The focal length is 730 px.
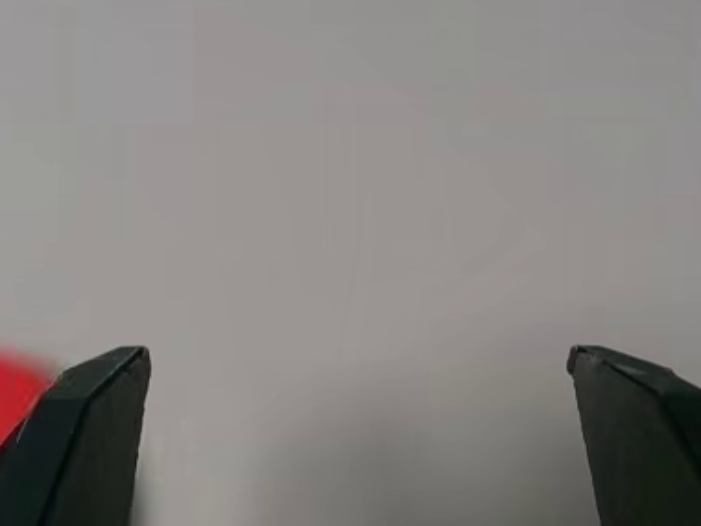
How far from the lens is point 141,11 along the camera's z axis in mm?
305

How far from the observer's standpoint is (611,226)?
218mm

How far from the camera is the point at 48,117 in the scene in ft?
0.889

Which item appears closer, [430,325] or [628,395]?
[628,395]

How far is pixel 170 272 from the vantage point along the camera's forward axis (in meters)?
0.222

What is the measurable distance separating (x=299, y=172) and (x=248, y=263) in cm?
3.9

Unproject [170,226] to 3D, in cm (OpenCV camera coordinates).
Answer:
(-5.8, -1.2, 23.3)

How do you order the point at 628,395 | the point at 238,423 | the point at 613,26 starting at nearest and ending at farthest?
the point at 628,395
the point at 238,423
the point at 613,26

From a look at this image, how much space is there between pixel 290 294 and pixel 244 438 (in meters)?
0.047

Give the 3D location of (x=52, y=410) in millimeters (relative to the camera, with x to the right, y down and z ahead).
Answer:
(-37, 18, 86)

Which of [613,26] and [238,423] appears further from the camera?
[613,26]

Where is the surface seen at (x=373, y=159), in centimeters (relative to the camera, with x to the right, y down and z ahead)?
(0.7, -3.3, 24.3)

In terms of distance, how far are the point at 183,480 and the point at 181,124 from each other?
134 millimetres

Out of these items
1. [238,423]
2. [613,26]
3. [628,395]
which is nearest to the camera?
[628,395]

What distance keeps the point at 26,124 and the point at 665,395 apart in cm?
24.7

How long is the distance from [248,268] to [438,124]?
0.082 m

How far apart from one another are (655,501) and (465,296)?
11.6cm

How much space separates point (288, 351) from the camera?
0.202 m

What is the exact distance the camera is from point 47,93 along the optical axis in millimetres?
279

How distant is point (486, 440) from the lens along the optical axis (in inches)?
7.15

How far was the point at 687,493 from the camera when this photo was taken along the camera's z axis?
3.44 inches

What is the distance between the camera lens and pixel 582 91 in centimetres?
25.3

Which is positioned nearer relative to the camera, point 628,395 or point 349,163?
point 628,395
